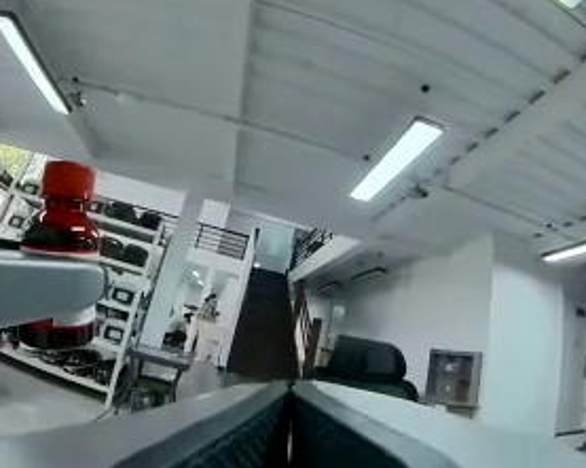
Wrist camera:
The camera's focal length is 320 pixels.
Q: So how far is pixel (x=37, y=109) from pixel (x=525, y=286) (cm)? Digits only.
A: 610
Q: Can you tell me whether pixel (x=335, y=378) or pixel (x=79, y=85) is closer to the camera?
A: pixel (x=335, y=378)
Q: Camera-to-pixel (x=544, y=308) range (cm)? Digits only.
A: 330
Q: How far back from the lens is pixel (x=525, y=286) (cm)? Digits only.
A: 331
